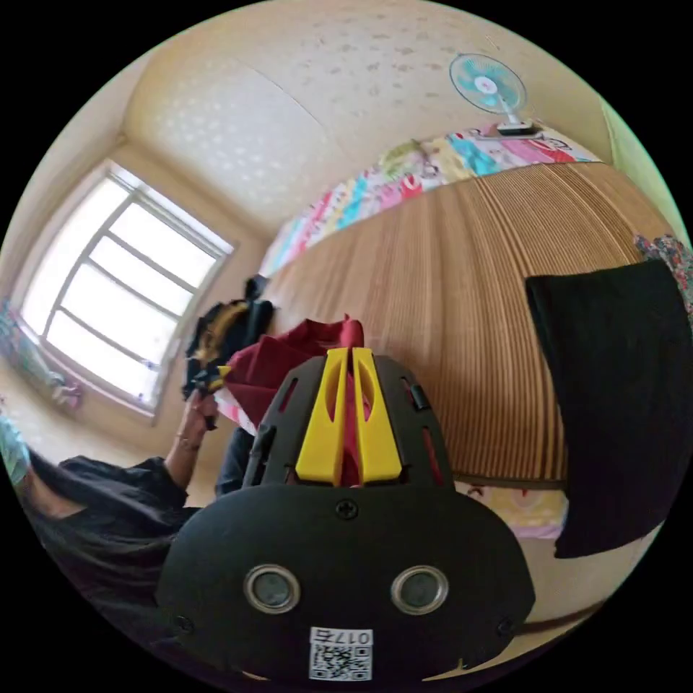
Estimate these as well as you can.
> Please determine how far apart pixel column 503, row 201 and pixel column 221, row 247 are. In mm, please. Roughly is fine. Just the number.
2481
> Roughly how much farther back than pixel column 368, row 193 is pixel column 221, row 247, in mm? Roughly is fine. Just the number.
924
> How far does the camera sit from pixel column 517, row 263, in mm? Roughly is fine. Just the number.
321
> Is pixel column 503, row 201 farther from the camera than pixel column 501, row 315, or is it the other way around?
pixel column 503, row 201
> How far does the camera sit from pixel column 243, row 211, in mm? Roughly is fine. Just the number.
1701
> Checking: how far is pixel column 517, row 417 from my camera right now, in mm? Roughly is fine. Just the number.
240
